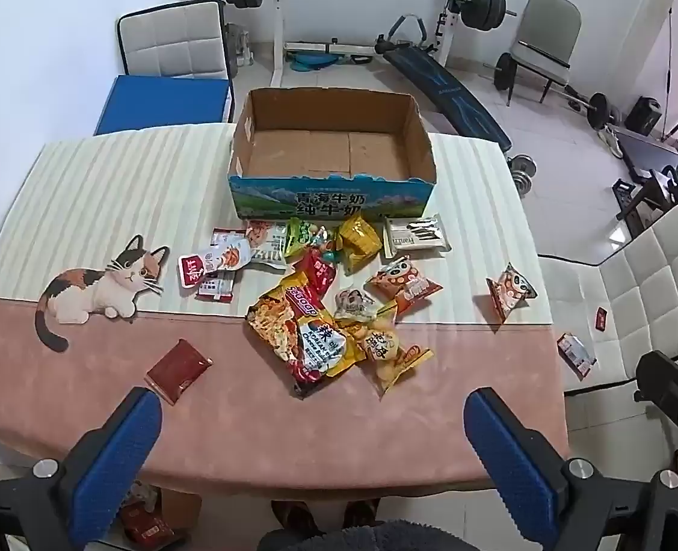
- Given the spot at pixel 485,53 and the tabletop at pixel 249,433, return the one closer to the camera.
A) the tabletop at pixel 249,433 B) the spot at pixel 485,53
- A)
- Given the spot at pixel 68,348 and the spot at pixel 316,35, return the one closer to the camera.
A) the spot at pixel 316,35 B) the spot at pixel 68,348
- B)
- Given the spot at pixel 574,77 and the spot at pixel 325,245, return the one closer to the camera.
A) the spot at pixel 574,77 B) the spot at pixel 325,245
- B)
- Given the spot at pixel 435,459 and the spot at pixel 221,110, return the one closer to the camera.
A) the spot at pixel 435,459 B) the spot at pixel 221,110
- A)
